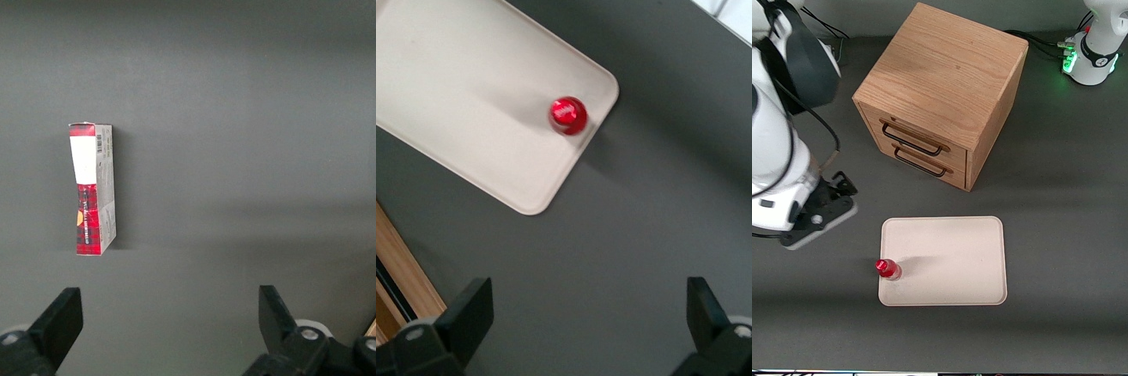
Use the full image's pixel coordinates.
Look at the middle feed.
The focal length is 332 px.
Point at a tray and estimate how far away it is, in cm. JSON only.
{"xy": [449, 76], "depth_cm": 51.4}
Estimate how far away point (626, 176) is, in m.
0.557
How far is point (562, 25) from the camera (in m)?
0.525
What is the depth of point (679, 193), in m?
0.568
